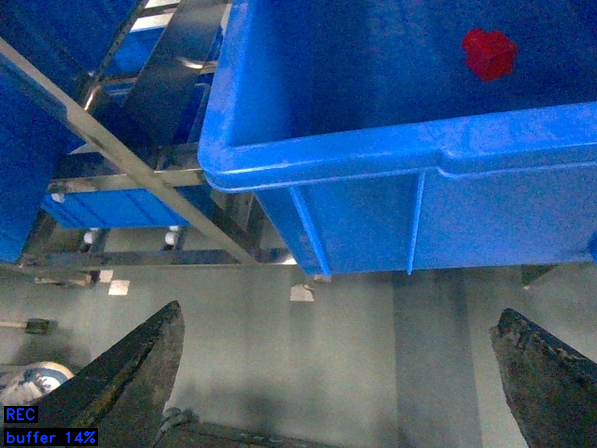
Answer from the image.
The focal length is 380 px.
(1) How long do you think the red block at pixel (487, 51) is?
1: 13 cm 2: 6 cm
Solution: 2
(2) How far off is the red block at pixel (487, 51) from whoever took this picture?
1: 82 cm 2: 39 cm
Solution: 2
